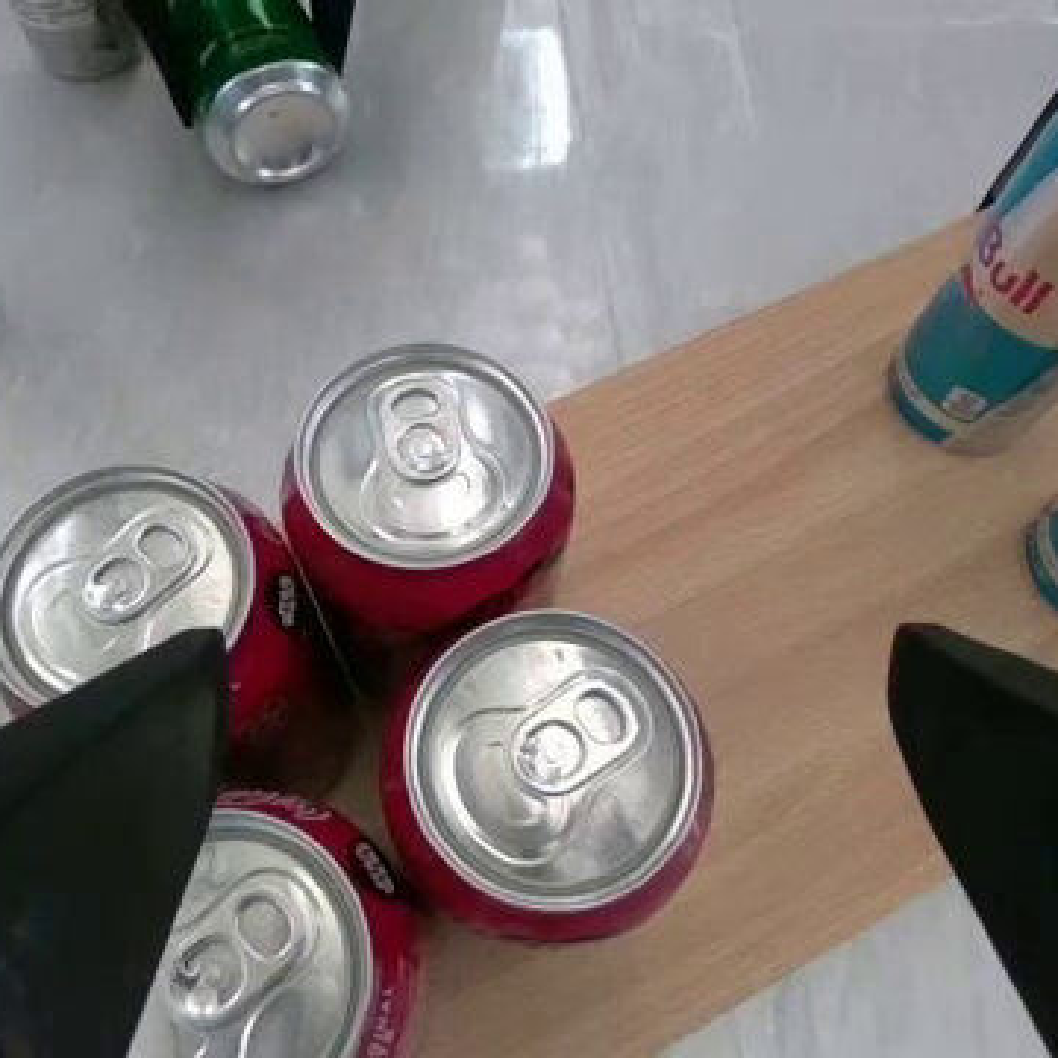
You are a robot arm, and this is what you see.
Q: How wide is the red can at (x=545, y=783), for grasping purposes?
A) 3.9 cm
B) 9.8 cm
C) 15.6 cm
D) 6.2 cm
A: D
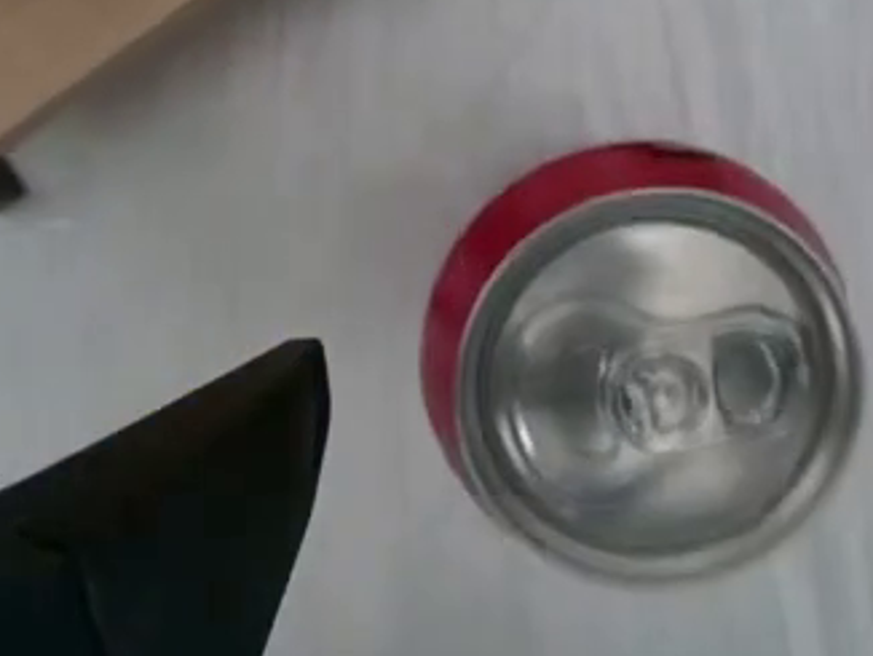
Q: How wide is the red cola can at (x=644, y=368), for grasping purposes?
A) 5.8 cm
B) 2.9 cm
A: A
